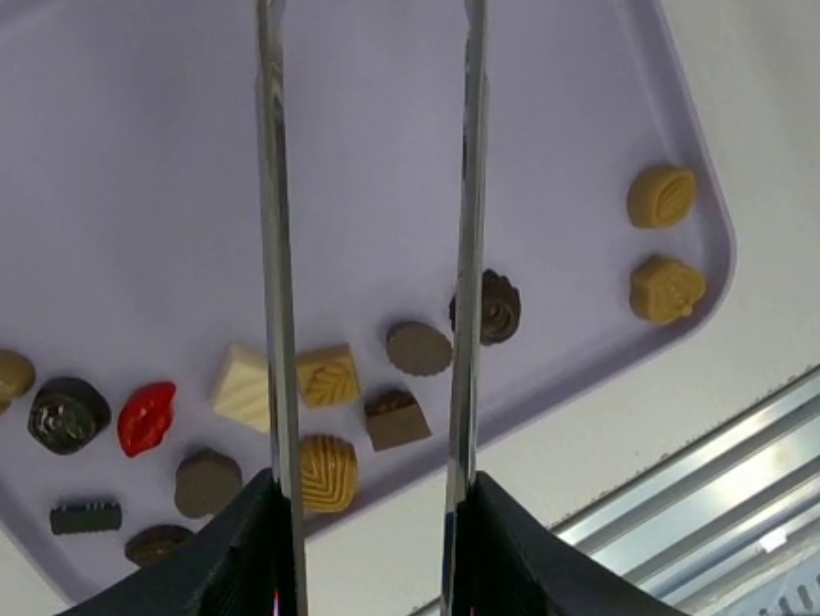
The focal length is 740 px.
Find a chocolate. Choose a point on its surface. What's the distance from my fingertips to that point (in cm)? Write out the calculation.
Where the fingertips would meet: pixel (372, 490), depth ~ 14.9 cm
Chocolate: pixel (418, 348), depth ~ 28.0 cm
Forward = object depth - fingertip depth = 28.0 - 14.9 = 13.1 cm
Right of the fingertips ~ 1.4 cm
Down from the fingertips ~ -3.7 cm
Straight-line distance = sqrt(forward**2 + right**2 + down**2) = sqrt(13.1**2 + 1.4**2 + (-3.7)**2) = 13.7 cm
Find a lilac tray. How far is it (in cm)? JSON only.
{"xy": [36, 186], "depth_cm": 25.7}
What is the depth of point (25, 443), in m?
0.286
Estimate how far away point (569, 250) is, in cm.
29.2
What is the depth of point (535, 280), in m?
0.294
